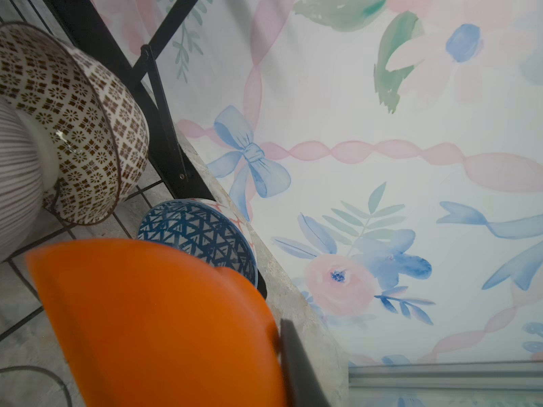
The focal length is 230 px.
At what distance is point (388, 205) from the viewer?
33.1 cm

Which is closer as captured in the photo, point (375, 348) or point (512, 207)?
point (512, 207)

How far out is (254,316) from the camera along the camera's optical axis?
7.2 centimetres

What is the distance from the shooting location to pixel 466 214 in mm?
311

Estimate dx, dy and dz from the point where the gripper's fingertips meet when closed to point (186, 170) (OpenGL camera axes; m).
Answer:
(-0.084, 0.083, -0.141)

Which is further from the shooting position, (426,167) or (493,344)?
(493,344)

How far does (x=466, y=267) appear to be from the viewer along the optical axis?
0.346 m

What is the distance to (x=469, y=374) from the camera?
417 mm

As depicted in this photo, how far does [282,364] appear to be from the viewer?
0.065 metres

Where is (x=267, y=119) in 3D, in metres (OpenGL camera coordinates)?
(-0.007, 0.108, -0.314)

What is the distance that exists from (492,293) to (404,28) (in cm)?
36.6

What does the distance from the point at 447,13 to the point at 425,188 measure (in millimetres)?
174

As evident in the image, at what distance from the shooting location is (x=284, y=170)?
0.343 m

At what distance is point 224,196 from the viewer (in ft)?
1.202

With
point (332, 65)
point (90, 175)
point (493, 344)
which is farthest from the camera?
point (493, 344)

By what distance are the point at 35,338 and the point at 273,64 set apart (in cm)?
32.3

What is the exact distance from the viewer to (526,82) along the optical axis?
23.9 cm

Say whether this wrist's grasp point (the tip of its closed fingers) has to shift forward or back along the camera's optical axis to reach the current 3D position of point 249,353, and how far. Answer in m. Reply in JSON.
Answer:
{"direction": "back", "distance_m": 0.033}

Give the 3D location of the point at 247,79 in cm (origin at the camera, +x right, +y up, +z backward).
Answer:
(-3.2, 15.1, -29.5)

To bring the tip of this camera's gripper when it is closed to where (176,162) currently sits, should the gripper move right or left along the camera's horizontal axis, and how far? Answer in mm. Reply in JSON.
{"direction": "left", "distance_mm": 93}

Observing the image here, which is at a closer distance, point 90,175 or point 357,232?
point 90,175

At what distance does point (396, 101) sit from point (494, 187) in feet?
0.511

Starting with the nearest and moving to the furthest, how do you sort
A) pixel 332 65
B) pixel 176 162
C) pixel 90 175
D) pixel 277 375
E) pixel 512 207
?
pixel 277 375 → pixel 90 175 → pixel 176 162 → pixel 332 65 → pixel 512 207

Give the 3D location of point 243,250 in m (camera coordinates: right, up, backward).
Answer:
(-0.024, -0.036, -0.183)

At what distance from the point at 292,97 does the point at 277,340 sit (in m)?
0.278

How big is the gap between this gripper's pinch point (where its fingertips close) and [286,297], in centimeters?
32.6

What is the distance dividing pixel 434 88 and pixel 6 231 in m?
0.359
